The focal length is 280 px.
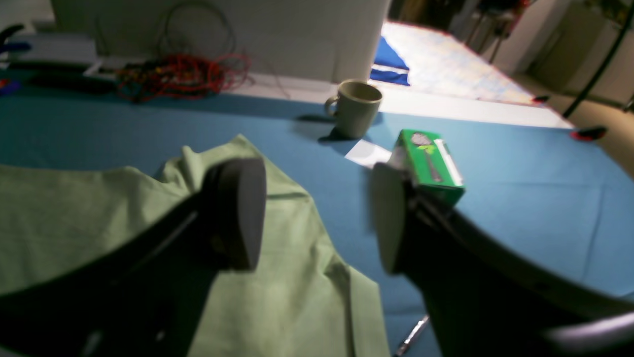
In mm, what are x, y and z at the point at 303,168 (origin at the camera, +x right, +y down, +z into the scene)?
(-22, -15, 435)

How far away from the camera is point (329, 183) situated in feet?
1.402

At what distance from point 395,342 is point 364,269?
0.082 m

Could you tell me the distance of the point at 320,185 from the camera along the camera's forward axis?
1.382 feet

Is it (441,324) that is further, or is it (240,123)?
(240,123)

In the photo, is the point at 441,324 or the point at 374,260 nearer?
the point at 441,324

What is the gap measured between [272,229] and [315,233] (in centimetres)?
5.6

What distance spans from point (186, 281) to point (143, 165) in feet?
1.219

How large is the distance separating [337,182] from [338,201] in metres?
0.037

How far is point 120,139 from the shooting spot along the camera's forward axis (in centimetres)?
40.1

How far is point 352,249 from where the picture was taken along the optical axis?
0.358m

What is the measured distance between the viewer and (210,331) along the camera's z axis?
0.263 meters

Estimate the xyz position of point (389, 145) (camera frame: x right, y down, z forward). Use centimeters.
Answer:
(13.6, -6.1, 52.4)

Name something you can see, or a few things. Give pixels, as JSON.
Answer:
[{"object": "sleeve", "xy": [296, 250]}]

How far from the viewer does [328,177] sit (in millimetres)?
435

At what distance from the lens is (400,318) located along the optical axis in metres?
0.312

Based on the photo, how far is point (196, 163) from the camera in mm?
380

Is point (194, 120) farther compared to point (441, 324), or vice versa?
point (194, 120)
